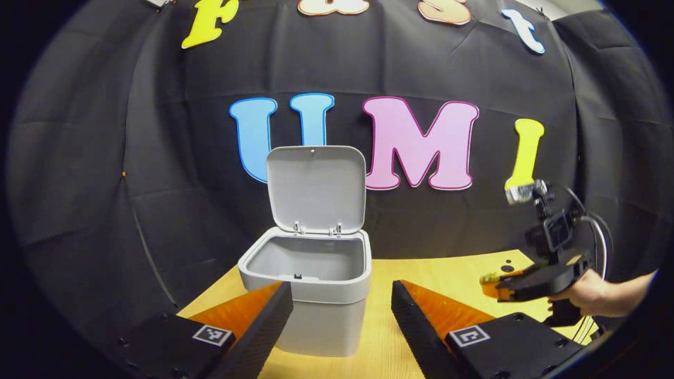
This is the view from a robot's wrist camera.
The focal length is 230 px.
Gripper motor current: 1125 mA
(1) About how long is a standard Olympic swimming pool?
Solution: 50 metres
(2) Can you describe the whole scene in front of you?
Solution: A small pale grey bin with its lid raised stands on a light wooden table. Behind it, a black cloth backdrop is decorated with large colourful letters. On the right, a person's hand holds another gripper-like device with cables attached.
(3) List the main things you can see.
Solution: Bin, table, colourful letters, black backdrop, hand, handheld device, gripper fingers
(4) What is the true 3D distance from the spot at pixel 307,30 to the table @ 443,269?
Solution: Approx. 1.027 meters
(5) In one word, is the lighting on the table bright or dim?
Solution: Bright
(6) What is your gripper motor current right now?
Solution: 1125 mA
